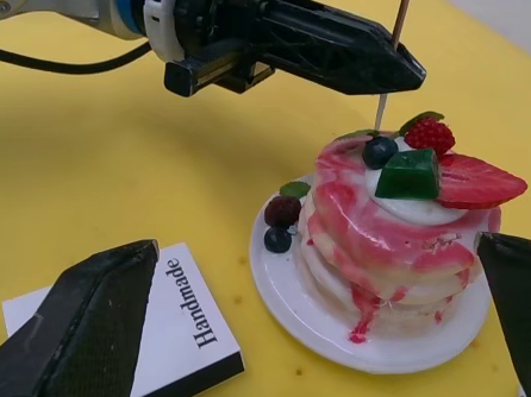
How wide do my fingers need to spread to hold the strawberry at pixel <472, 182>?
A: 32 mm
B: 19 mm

A

